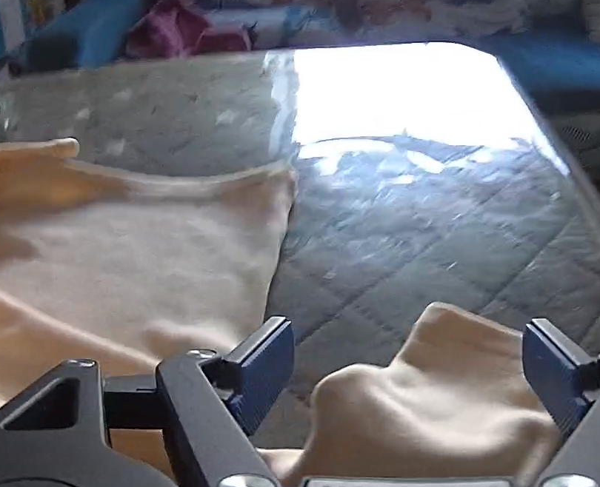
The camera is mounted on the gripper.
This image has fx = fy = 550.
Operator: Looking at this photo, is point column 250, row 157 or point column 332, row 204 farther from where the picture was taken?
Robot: point column 250, row 157
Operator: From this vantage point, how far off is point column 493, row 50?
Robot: 148.3 cm
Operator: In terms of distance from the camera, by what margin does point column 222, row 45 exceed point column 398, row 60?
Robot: 87.5 cm
